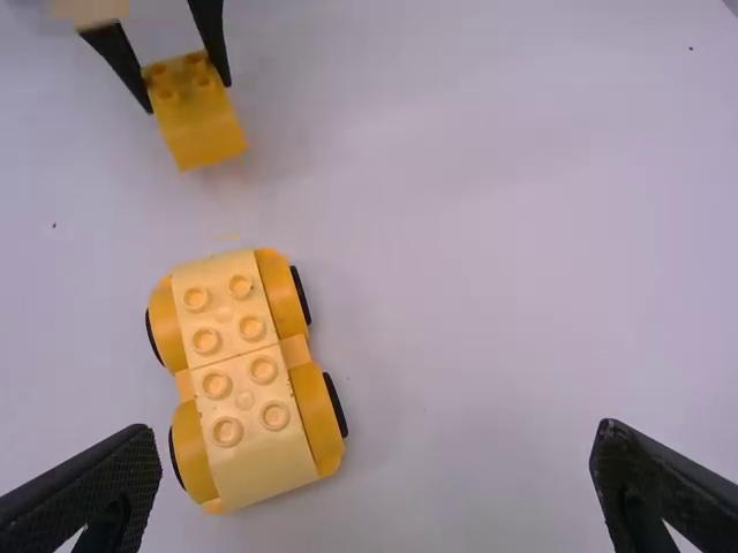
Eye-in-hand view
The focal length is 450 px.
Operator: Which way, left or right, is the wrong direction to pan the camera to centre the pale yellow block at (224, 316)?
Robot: right
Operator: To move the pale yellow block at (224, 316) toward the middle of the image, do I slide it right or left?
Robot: right
